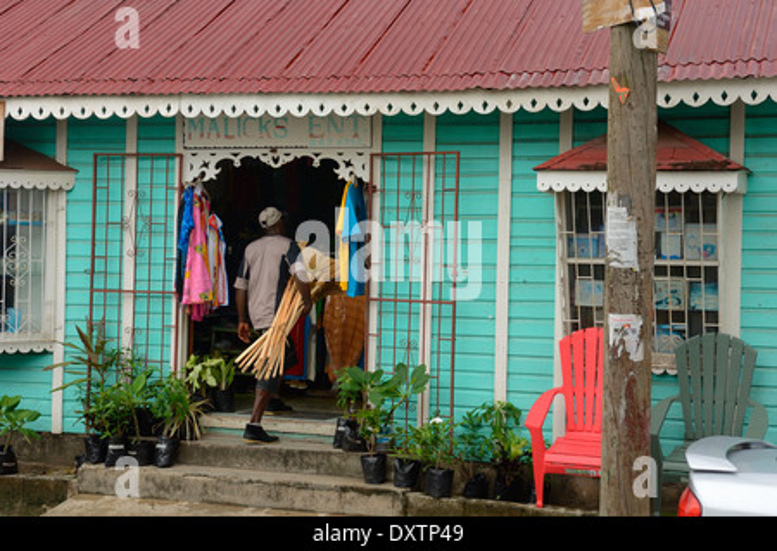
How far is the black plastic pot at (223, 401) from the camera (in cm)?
930.5
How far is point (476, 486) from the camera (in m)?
7.84
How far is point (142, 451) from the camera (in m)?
8.55
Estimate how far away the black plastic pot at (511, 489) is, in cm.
775.0
